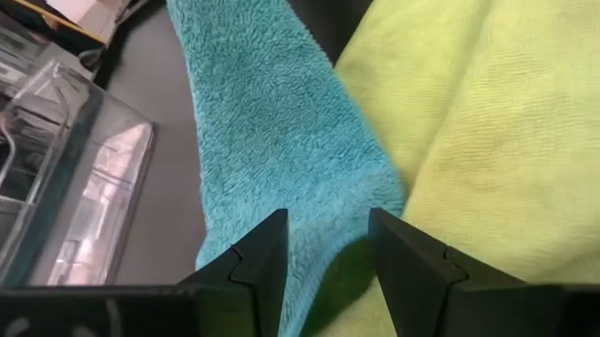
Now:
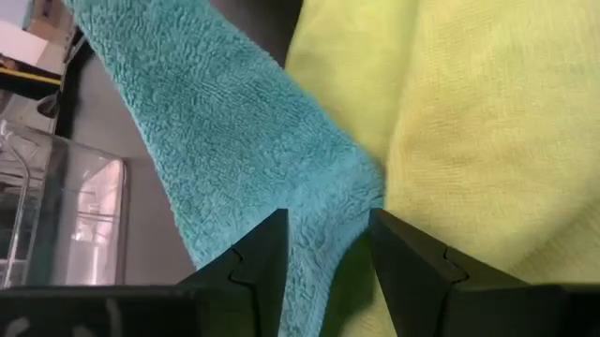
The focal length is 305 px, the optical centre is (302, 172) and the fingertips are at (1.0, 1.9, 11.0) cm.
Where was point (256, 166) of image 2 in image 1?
[287, 154]
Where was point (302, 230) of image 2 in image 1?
[315, 224]
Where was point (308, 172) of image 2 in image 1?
[334, 171]
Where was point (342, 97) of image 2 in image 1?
[384, 110]
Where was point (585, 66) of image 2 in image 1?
out of view
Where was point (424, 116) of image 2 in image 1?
[457, 144]
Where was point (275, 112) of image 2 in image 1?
[317, 109]
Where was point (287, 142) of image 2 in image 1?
[321, 140]
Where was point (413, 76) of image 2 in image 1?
[456, 106]
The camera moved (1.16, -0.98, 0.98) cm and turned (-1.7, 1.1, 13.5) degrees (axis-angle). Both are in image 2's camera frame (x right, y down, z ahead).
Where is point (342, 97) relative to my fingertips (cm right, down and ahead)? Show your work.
Same point in image 1: (384, 110)
Lens distortion: small
With the camera's turn undone = (384, 110) rotated by (1.7, -1.1, -13.5) degrees = (361, 84)
Shift in x = 361 - 342 = 19 px
Pixels from centre = 361 - 302 = 59 px
Depth = (focal length × move right - pixels from centre × move ahead) / shift = (305 × 1.16 - 59 × 0.98) / 19 = (353.8 - 57.82) / 19 = 295.98 / 19 = 15.6 cm
Right of the camera = (x - centre x) × depth / focal length = (342 - 302) × 15.6 / 305 = 2.0 cm
Down from the camera = (y - centre y) × depth / focal length = (97 - 172) × 15.6 / 305 = -3.8 cm
From the fingertips = (right, down, depth) - fingertips = (2.0, -3.8, 15.6) - (1.0, 1.9, 11.0) = (1.0, -5.7, 4.6) cm
Is that point where the fingertips would close? no
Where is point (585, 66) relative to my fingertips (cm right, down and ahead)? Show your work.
Same point in image 1: out of view, so can't triangulate
Estimated depth ≈ 9.2 cm
Right of the camera ≈ 8.7 cm
Down from the camera ≈ -3.2 cm
From the fingertips = (right, down, depth) - fingertips = (8.7, -3.2, 9.2) - (1.0, 1.9, 11.0) = (7.7, -5.1, -1.8) cm
Is that point where the fingertips would close? no
